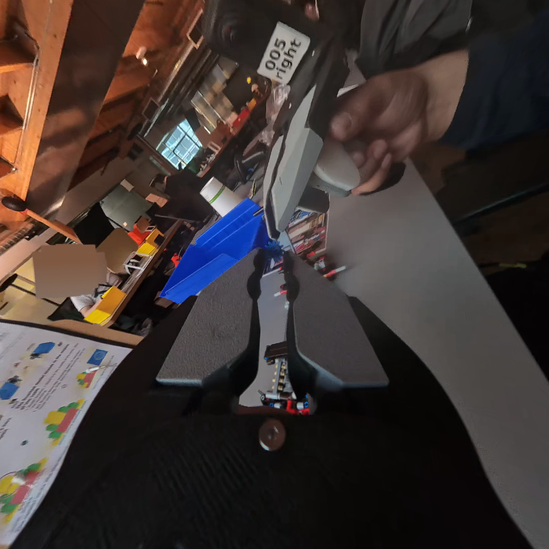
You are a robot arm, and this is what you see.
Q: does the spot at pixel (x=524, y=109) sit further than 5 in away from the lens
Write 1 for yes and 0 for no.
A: 1
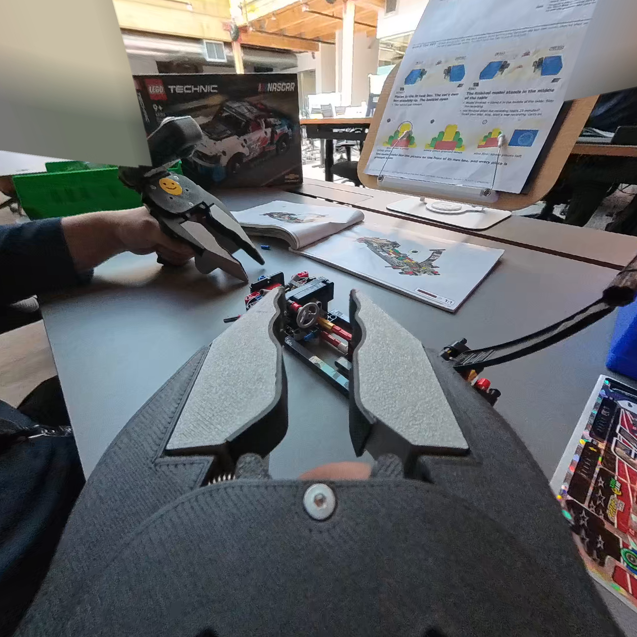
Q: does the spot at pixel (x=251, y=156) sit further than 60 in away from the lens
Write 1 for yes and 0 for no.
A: 0
